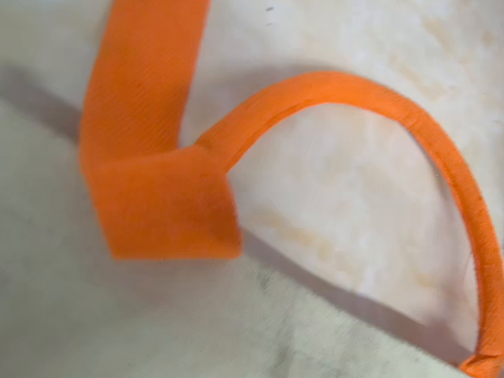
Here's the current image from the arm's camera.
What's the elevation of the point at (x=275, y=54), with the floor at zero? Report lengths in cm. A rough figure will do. Its height is 0 cm.
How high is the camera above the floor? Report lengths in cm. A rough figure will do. It's 16 cm up.
